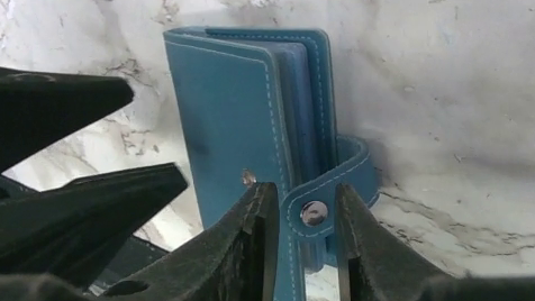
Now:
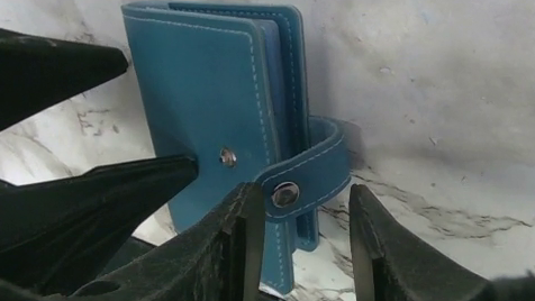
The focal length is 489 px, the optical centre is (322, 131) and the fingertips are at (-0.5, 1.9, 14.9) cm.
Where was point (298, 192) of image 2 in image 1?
[326, 211]
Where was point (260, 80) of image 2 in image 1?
[274, 106]
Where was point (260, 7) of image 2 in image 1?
[289, 31]
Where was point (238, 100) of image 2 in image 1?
[256, 125]
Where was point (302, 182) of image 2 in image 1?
[328, 198]
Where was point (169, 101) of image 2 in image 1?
[204, 121]
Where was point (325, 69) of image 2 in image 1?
[352, 89]
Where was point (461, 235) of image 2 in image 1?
[488, 252]
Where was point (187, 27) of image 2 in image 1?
[214, 54]
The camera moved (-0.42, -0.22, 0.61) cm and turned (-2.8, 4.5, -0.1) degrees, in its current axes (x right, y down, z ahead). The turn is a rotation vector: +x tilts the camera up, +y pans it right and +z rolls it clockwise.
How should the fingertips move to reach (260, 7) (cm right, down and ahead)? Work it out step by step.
Match in image 1: (289, 31)
Lens distortion: small
Corrected for the turn = (289, 31) rotated by (2.8, -4.5, 0.1) degrees = (250, 5)
Parallax in x = 250 - 260 = -10 px
Pixels from centre = 250 - 322 = -72 px
Depth = (focal length * move right - pixels from centre * move ahead) / parallax = (489 * (-0.42) - (-72) * 0.61) / (-10) = (-205.38 - (-43.92)) / (-10) = -161.46 / (-10) = 16.1 cm
Right of the camera = (x - centre x) * depth / focal length = (260 - 322) * 16.1 / 489 = -2.0 cm
Down from the camera = (y - centre y) * depth / focal length = (7 - 131) * 16.1 / 489 = -4.1 cm
From the fingertips = (right, down, depth) - fingertips = (-2.0, -4.1, 16.1) - (-0.5, 1.9, 14.9) = (-1.5, -6.0, 1.2) cm
If I closed now, would that point be between the fingertips? no
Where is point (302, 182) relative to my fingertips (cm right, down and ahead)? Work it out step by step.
Match in image 1: (328, 198)
Lens distortion: small, but the parallax is too slight for a reliable depth
Depth by eye ≈ 15.6 cm
Right of the camera = (x - centre x) * depth / focal length = (302 - 322) * 15.6 / 489 = -0.6 cm
Down from the camera = (y - centre y) * depth / focal length = (182 - 131) * 15.6 / 489 = 1.6 cm
From the fingertips = (right, down, depth) - fingertips = (-0.6, 1.6, 15.6) - (-0.5, 1.9, 14.9) = (-0.1, -0.3, 0.7) cm
If I closed now, would that point be between the fingertips? maybe
